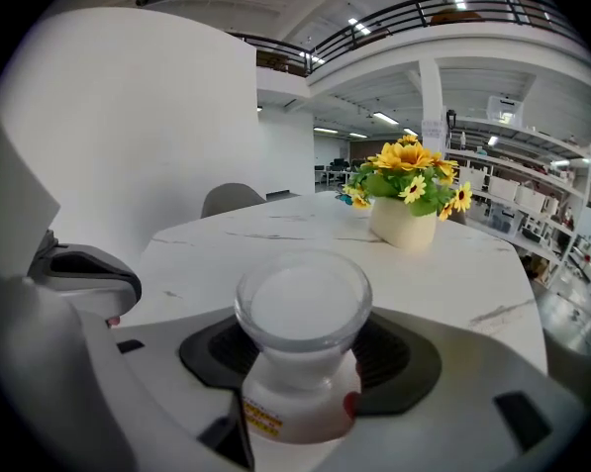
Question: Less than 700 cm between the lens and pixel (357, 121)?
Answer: yep

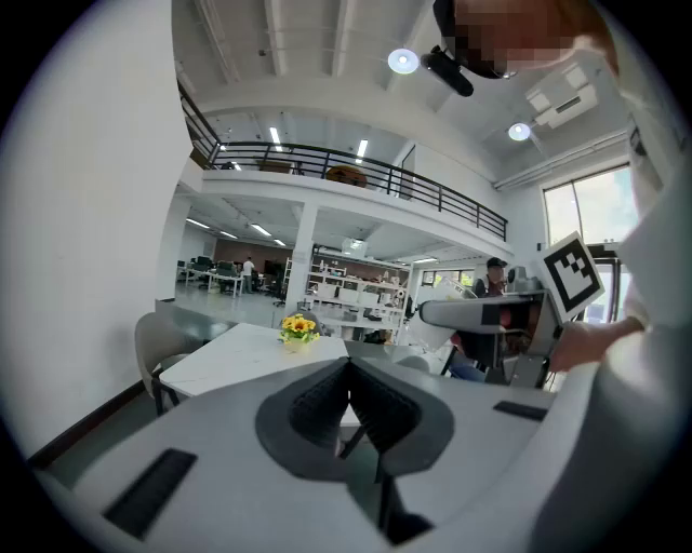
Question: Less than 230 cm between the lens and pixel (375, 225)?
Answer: nope

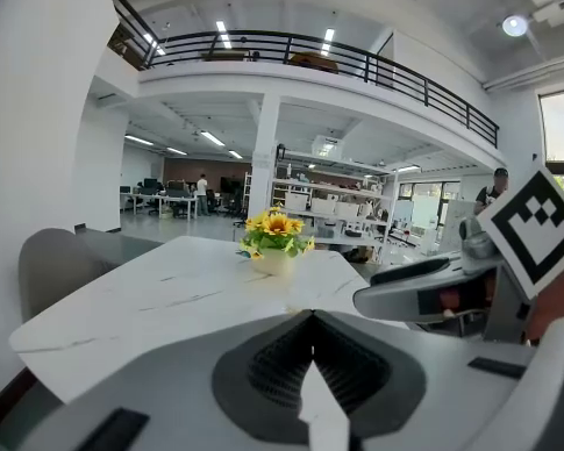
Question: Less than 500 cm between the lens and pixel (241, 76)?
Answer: yep

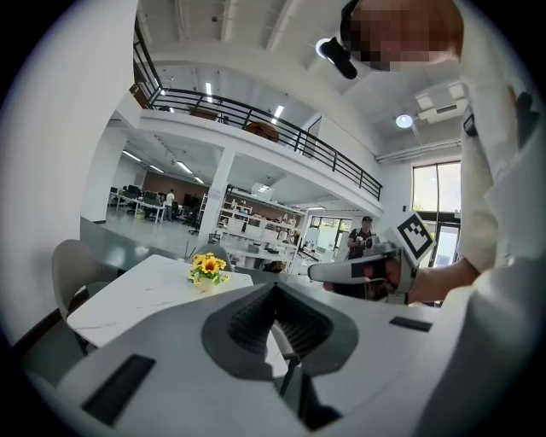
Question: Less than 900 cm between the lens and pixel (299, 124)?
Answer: yep

